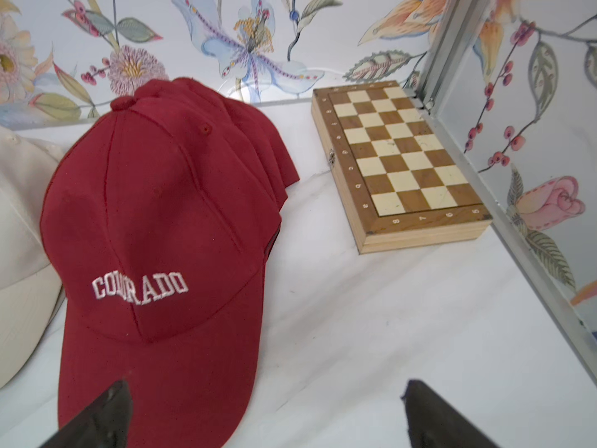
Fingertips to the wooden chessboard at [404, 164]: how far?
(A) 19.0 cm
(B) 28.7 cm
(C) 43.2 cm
(B) 28.7 cm
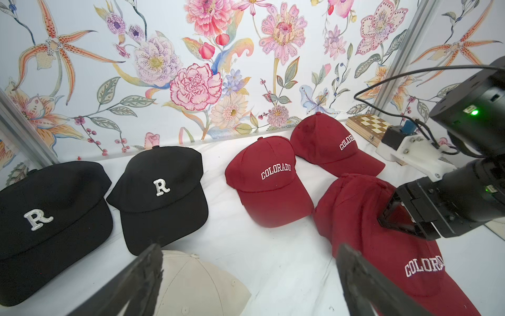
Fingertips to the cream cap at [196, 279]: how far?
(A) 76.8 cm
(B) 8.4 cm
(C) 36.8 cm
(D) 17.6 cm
(D) 17.6 cm
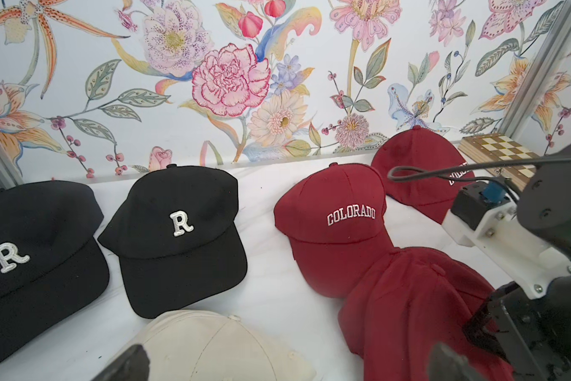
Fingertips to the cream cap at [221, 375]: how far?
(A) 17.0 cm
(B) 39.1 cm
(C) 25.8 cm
(A) 17.0 cm
